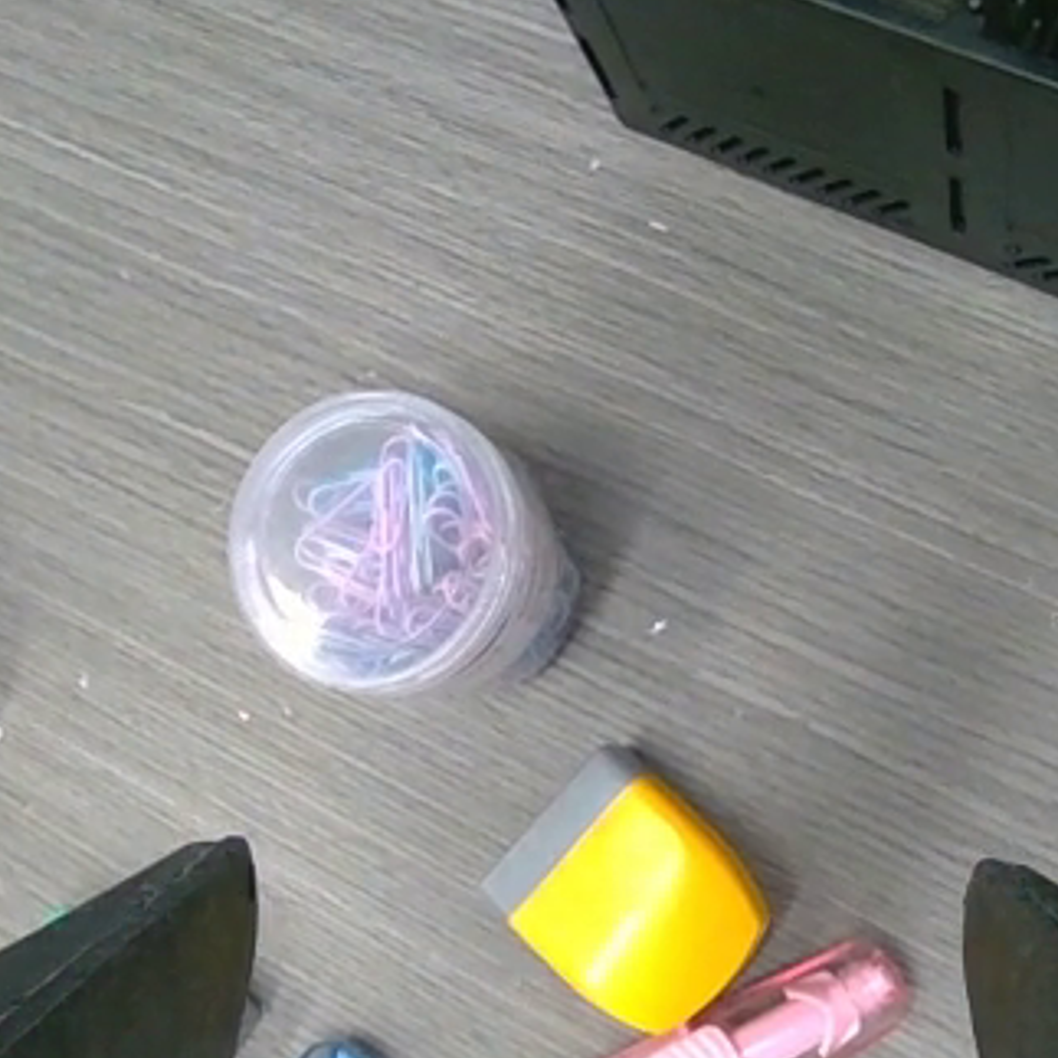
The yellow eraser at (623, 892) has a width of 51 mm.
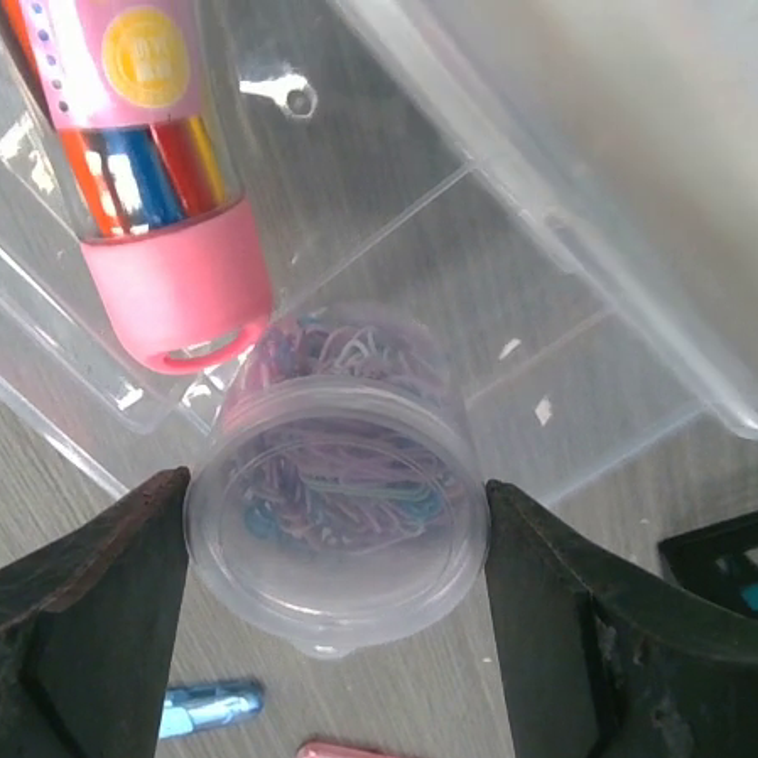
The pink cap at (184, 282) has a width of 40 mm.
